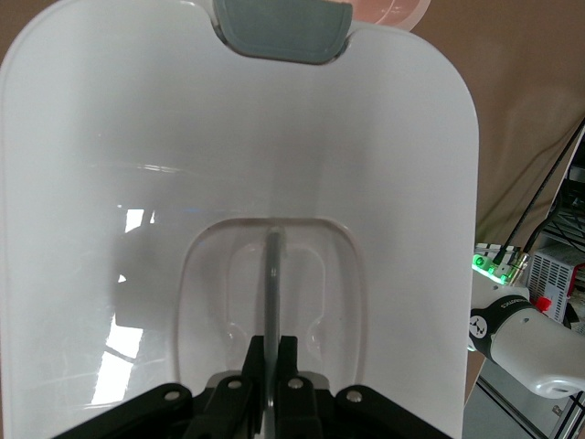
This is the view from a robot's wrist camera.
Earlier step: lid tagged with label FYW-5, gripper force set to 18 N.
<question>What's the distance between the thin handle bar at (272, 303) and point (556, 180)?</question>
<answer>802 mm</answer>
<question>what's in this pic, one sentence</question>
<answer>A wrist-camera view of a black gripper over a large glossy white plastic lid or panel, with part of a white robot arm off to the right.</answer>
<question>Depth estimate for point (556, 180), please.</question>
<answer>730 mm</answer>
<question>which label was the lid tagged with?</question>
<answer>FYW-5</answer>
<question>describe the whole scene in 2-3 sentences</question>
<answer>A large white plastic piece with rounded corners fills most of the view, with a recessed clear-looking area in the middle and black gripper fingers around a thin grey bar at the bottom. Behind it is a brown surface, with part of a pink round object at the top edge. On the right are a white robot arm, black cables and some equipment with green lights.</answer>
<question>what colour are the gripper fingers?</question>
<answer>They're black.</answer>
